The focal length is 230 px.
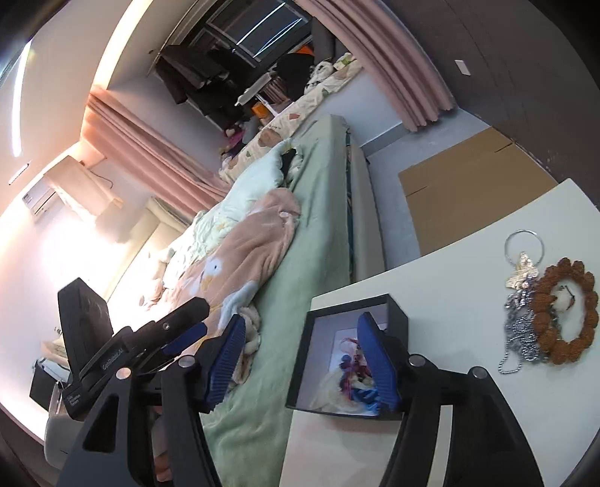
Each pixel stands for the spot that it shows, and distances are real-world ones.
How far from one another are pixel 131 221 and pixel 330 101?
219.5 centimetres

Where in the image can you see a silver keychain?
(521, 296)

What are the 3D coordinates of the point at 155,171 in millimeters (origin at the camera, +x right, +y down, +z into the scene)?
(-1399, -821, 1807)

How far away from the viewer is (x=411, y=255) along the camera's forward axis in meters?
0.83

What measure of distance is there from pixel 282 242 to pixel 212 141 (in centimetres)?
221.7

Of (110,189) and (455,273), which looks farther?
(110,189)

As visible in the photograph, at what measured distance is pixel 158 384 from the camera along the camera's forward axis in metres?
0.07

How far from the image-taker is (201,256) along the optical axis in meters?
1.05

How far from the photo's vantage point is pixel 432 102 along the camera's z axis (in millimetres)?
1071

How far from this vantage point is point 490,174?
2.272 ft

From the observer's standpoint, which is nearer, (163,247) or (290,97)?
(290,97)

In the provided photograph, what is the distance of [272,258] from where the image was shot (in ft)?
1.78

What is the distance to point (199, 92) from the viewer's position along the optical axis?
1580 mm

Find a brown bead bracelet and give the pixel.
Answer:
[563,311]

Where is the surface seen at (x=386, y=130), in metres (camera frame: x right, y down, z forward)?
(0.628, -0.923, 1.419)

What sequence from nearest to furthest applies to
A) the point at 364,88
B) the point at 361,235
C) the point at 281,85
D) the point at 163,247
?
the point at 361,235 → the point at 364,88 → the point at 281,85 → the point at 163,247

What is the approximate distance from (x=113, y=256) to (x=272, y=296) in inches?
81.93

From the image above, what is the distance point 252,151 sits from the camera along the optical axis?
1.73m

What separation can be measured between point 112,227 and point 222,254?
6.717 feet
